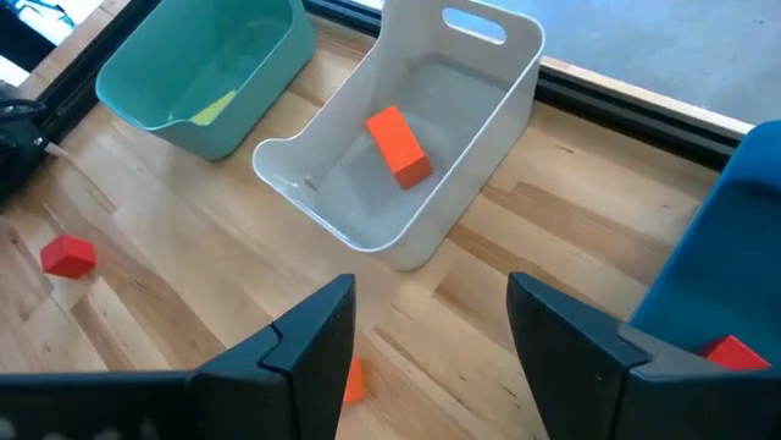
Operator: If you average the pixel positions of the orange cube @ (x=405, y=158) and the red block @ (x=68, y=252), is the result to the left or right of the orange cube @ (x=405, y=158)?
Robot: left
Operator: If I crop a thin strip at a time from the right side, which of the red block @ (x=68, y=252) or the orange cube @ (x=405, y=158) stays in the picture longer?
Robot: the red block
Operator: If this photo were turned upside down, which would then appear lower in it: the orange cube @ (x=405, y=158) or the red block @ (x=68, y=252)?
Robot: the orange cube
Operator: In a y-up frame laid over the photo, is the y component of the offset vector from the orange cube @ (x=405, y=158) toward the red block @ (x=68, y=252) positive or negative?
Robot: negative
